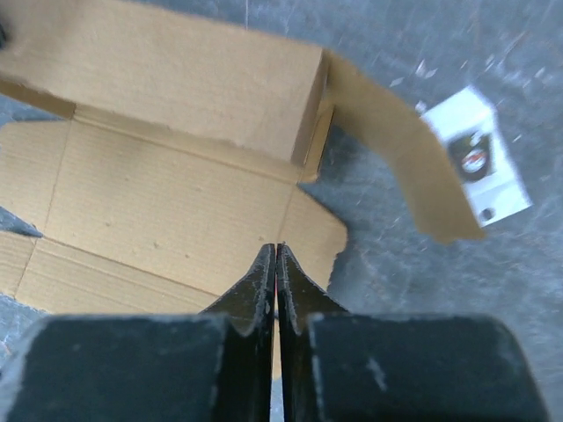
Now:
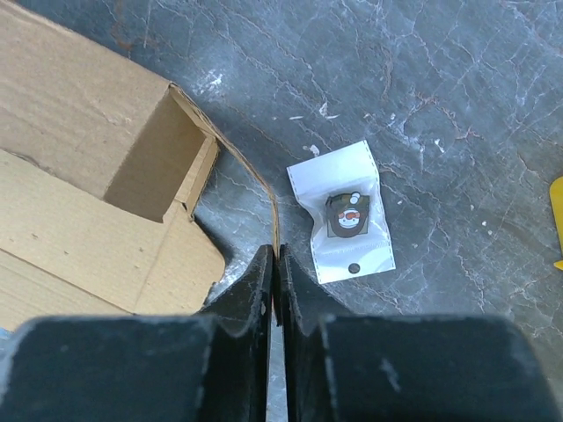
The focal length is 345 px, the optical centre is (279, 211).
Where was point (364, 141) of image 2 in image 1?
[469, 87]
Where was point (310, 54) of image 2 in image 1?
[398, 22]
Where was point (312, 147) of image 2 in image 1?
[419, 103]
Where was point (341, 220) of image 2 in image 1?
[465, 165]
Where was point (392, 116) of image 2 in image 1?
[489, 59]
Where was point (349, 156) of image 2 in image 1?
[459, 102]
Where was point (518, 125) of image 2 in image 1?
out of view
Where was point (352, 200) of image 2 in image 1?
[472, 143]
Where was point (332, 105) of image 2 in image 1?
[429, 61]
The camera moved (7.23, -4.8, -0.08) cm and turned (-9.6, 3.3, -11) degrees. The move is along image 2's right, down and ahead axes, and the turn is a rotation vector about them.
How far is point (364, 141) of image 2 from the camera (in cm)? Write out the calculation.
Same point in image 1: (469, 87)
Lens distortion: small
Without the rotation = (469, 87) rotated by (9.6, -3.3, 11) degrees = (482, 62)
Disparity in x = 482 − 364 = 118 px
Pixels from centre = 482 − 279 = 203 px
Depth = (focal length × move right − pixels from centre × move ahead) / disparity = (345 × 7.23 − 203 × (-0.08)) / 118 = (2494.35 − (-16.24)) / 118 = 2510.59 / 118 = 21.3 cm
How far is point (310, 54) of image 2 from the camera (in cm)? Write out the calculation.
Same point in image 1: (398, 22)
Lens distortion: small
Without the rotation = (398, 22) rotated by (9.6, -3.3, 11) degrees = (430, -28)
Disparity in x = 430 − 310 = 120 px
Pixels from centre = 430 − 279 = 151 px
Depth = (focal length × move right − pixels from centre × move ahead) / disparity = (345 × 7.23 − 151 × (-0.08)) / 120 = (2494.35 − (-12.08)) / 120 = 2506.43 / 120 = 20.9 cm
